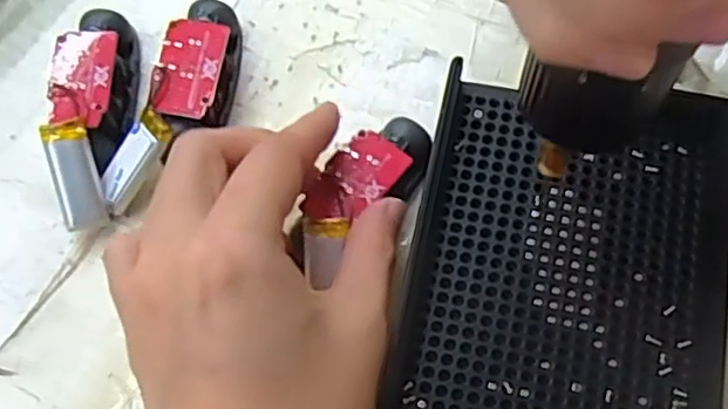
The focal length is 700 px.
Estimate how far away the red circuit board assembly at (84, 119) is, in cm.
23.7
